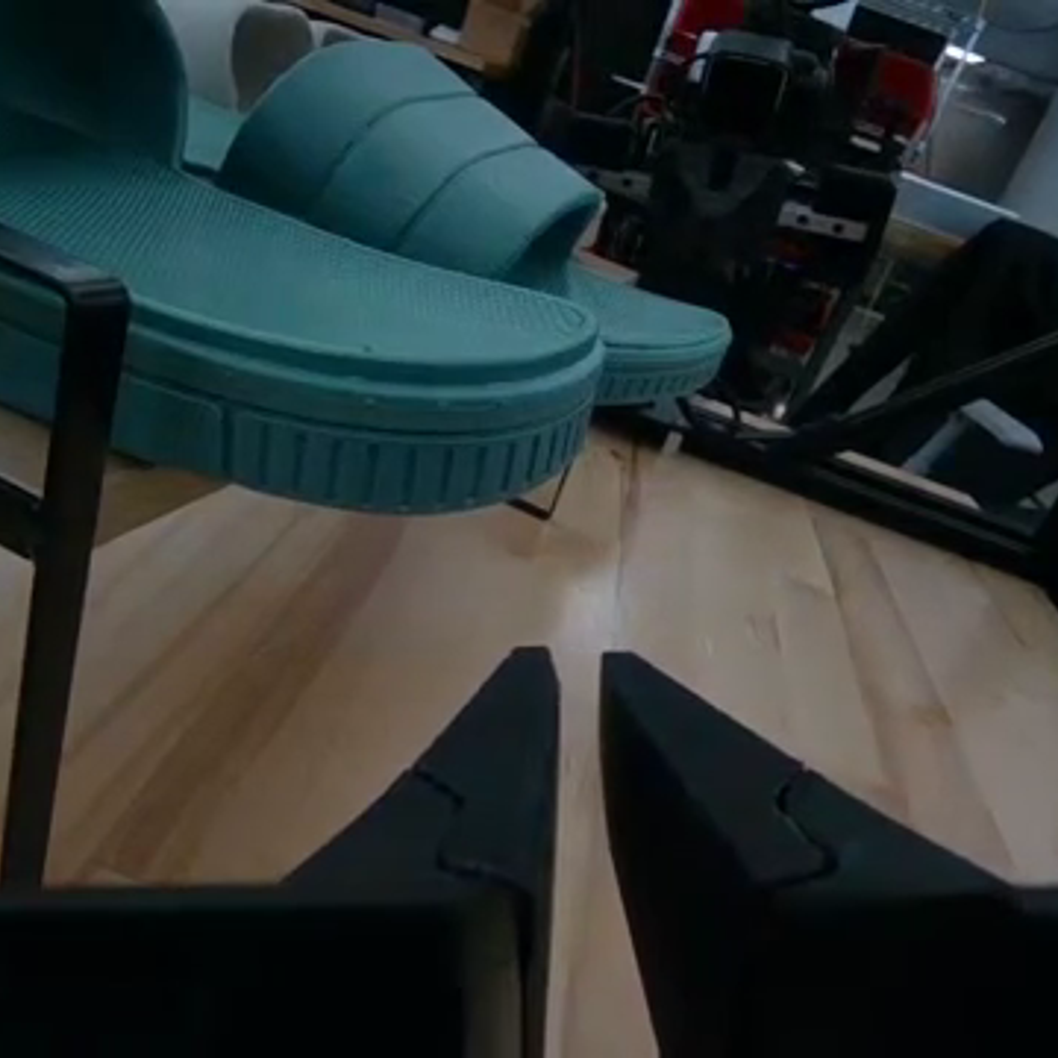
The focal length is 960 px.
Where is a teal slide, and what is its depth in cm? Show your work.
Pixel: (371, 148)
Endpoints: (272, 90), (725, 346)
Size in pixels = √((725 - 272)² + (346 - 90)²) = 520 px
True size ≈ 14.6 cm
Distance from the camera = focal length × true size / size in pixels = 960 × 14.6 / 520 = 27.0 cm
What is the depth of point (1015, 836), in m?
0.425
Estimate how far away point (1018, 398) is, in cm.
80.9
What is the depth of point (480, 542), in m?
0.509
